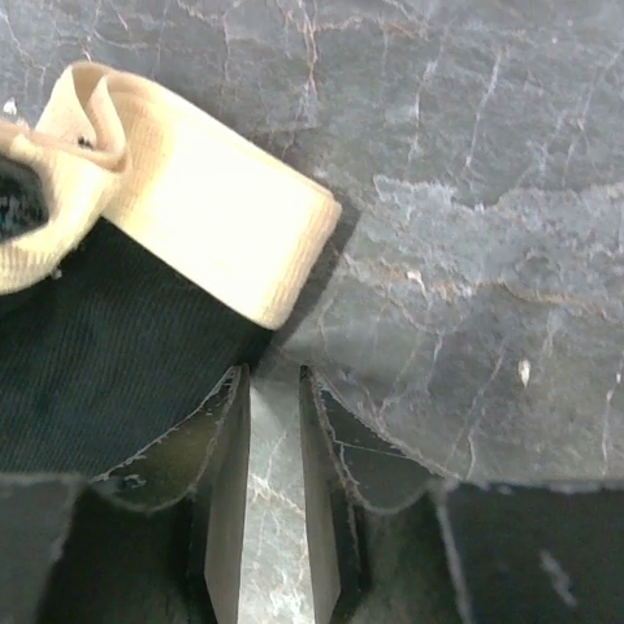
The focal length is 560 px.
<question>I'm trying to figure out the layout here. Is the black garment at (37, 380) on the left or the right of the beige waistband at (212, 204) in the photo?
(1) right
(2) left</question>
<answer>2</answer>
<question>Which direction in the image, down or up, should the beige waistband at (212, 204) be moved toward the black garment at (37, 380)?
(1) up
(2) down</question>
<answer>2</answer>
